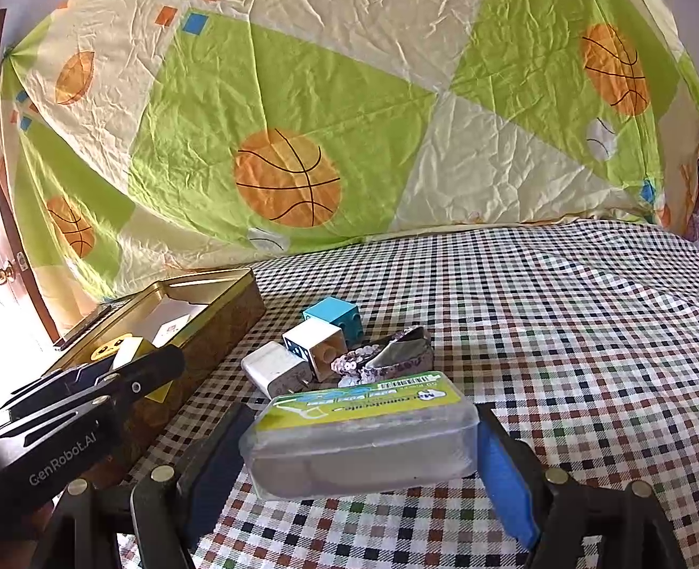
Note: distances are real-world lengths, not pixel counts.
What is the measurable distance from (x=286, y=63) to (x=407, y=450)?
475 mm

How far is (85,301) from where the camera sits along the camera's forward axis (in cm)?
62.5

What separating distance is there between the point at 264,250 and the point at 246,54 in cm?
32.4

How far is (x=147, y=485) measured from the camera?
2.35 inches

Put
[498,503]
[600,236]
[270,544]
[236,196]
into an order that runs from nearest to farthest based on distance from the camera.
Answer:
[498,503]
[270,544]
[600,236]
[236,196]

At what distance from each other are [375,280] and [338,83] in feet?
0.900

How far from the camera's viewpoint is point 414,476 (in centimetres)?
8.8

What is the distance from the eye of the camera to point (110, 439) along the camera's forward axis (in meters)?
0.085

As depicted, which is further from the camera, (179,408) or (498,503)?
(179,408)

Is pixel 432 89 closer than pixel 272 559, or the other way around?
pixel 272 559

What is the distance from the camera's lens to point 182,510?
57 mm

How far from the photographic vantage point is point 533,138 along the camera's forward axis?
0.378 m

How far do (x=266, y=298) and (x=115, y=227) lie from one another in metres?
0.404

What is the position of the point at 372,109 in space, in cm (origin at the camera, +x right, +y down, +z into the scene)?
(2.9, -23.8, 39.8)

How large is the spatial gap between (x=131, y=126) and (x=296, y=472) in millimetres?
592

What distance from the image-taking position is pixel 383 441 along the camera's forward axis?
0.088m

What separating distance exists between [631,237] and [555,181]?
13.8 cm

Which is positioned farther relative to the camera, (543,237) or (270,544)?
(543,237)

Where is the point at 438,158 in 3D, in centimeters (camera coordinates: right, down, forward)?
(11.9, -17.5, 41.7)

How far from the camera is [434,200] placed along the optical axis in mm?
445

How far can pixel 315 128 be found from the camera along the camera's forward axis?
0.417 meters

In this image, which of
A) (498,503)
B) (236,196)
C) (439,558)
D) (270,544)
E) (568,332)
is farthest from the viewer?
(236,196)

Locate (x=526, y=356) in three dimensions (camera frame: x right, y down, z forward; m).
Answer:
(0.127, 0.049, 0.207)
